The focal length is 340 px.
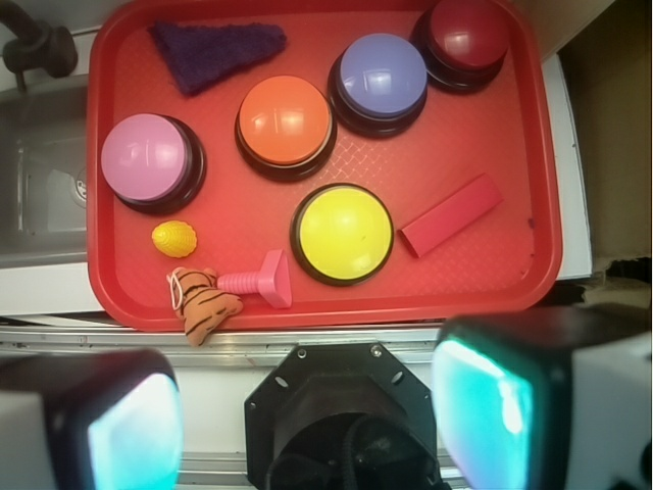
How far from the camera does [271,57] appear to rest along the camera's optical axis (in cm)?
31.9

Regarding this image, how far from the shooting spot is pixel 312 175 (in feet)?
1.014

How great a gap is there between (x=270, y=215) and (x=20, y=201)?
0.259 m

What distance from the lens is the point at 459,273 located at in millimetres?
307

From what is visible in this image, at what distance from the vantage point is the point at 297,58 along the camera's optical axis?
0.318 metres

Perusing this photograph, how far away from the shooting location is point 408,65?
0.280 meters

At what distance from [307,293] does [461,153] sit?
0.196 m

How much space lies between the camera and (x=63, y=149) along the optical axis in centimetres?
32.1

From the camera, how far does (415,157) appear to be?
31.3 cm

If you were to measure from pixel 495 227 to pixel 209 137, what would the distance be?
0.925ft

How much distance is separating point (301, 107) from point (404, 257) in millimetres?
159

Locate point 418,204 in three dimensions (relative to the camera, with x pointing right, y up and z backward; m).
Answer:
(0.100, 0.042, -0.310)

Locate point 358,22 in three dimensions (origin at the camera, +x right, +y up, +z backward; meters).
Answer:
(0.048, 0.224, -0.320)

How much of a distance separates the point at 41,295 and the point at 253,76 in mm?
298

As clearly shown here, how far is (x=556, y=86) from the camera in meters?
0.323

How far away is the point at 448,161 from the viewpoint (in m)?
0.313

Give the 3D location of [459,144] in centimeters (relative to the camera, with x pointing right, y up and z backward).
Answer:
(14.2, 10.0, -31.4)

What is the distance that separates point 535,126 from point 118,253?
413 millimetres
